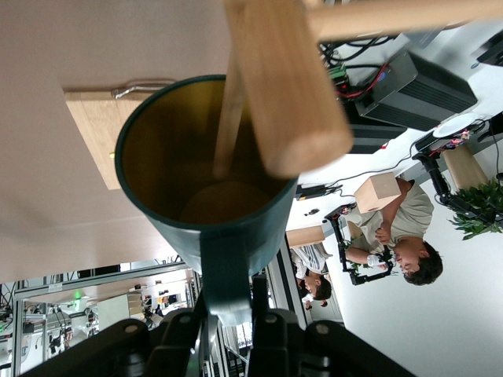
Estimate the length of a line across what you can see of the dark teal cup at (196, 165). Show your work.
Actual size ≈ 9.8 cm
Edge pixels: (149, 98), (266, 264)
Apparent size = √((266 − 149)² + (264 − 98)²) = 203 px
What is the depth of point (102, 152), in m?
0.556
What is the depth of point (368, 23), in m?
0.092
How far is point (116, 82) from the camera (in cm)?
42.8
